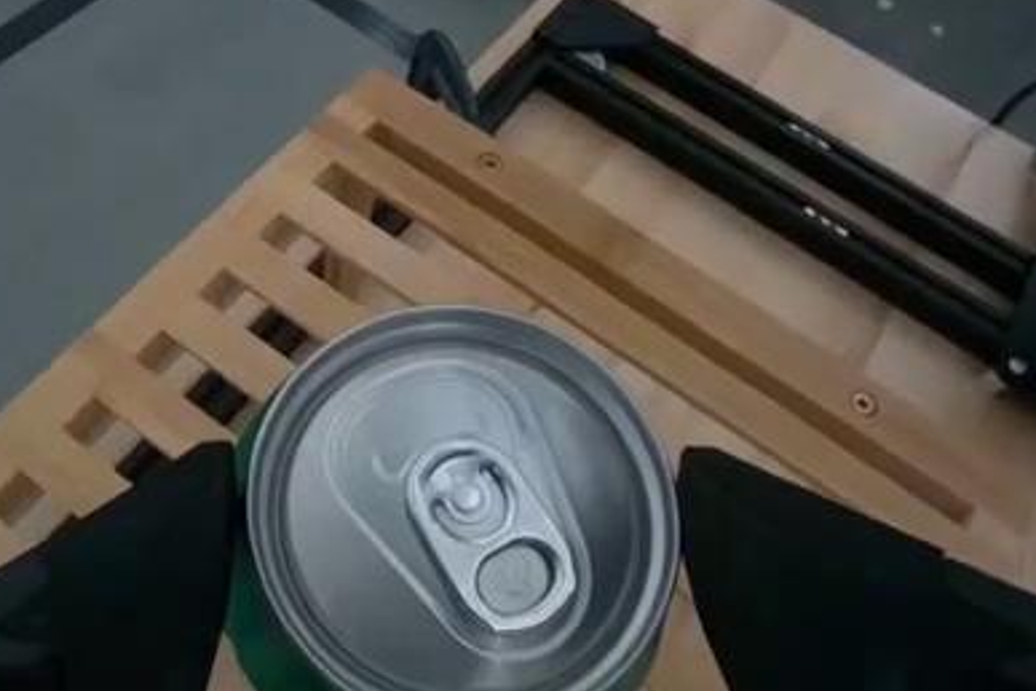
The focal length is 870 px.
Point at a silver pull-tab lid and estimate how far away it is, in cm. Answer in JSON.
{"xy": [480, 515], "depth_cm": 10.4}
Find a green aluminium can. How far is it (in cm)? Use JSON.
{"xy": [456, 574], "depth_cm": 10.0}
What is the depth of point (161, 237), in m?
1.39
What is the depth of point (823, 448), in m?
0.26
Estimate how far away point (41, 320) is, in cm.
129.8
